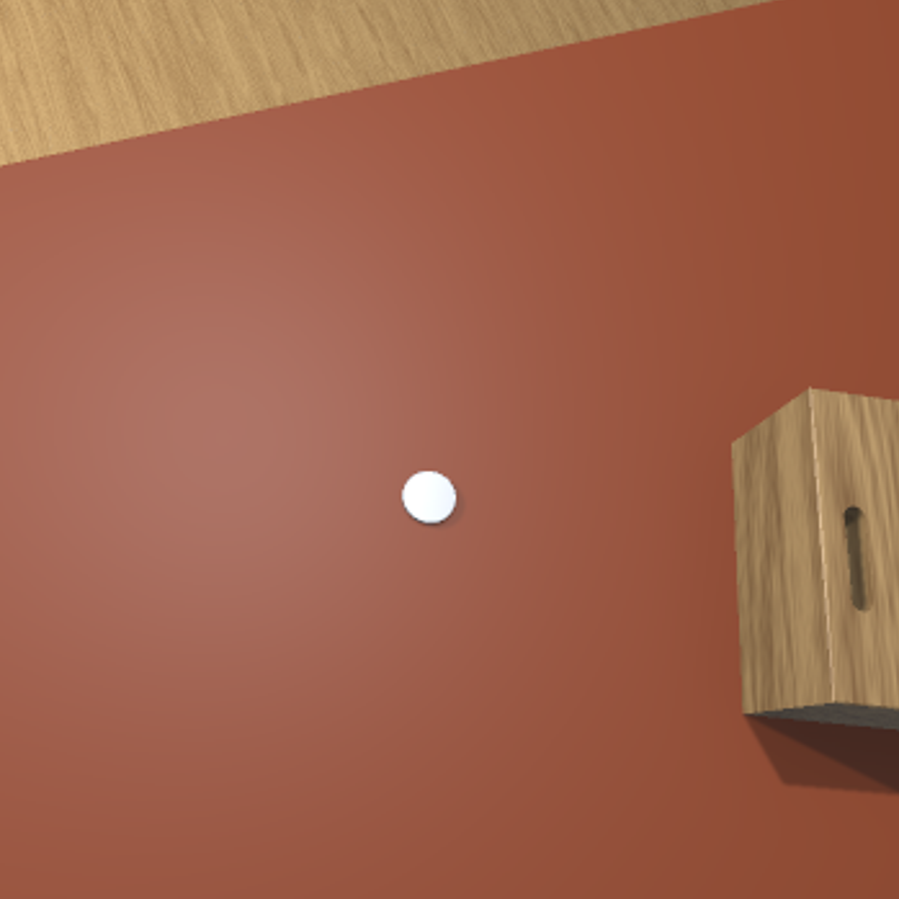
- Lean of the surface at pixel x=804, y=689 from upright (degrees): 0
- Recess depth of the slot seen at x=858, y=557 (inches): 0.4
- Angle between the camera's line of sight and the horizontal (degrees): 67
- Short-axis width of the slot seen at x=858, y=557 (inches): 0.3
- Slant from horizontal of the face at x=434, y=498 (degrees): 0
